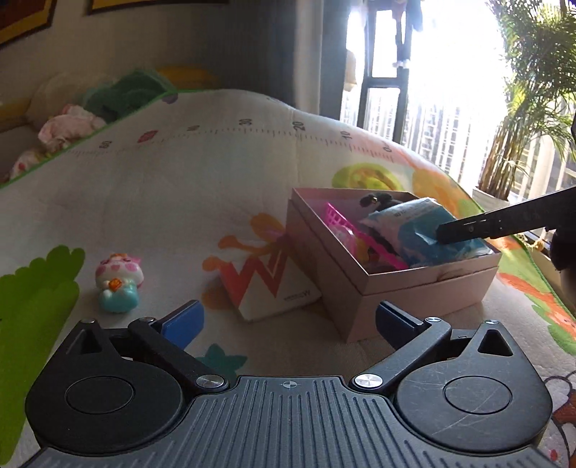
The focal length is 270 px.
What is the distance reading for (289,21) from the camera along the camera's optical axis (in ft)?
2.042

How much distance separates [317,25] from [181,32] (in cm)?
65.9

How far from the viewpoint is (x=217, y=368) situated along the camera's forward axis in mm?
174

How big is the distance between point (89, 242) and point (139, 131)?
1.014ft

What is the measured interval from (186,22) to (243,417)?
1.350 metres

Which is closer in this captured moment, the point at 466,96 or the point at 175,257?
the point at 175,257

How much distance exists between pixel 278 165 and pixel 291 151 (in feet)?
0.138

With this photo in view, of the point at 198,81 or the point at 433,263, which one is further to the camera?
the point at 198,81

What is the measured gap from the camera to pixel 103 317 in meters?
0.194

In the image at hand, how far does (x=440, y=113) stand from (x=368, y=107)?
105.0cm

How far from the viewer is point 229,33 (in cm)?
93.6

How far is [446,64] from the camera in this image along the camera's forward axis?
1.710 metres

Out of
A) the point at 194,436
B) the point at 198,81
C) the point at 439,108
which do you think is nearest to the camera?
the point at 194,436

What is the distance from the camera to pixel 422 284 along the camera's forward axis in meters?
0.200

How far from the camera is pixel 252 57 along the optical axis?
917 millimetres

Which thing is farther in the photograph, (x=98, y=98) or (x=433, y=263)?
(x=98, y=98)

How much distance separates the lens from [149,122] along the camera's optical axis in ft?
1.651

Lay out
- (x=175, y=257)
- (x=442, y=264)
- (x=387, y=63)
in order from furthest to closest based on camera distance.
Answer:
(x=387, y=63), (x=175, y=257), (x=442, y=264)

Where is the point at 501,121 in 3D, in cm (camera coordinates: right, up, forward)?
(135.9, 74.7, 120.4)

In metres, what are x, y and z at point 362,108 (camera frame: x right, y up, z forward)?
(0.897, 1.598, 2.953)

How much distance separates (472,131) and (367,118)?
4.752 ft

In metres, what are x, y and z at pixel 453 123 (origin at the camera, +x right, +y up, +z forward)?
(1.463, 1.025, 1.927)

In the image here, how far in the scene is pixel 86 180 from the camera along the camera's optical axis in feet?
1.135
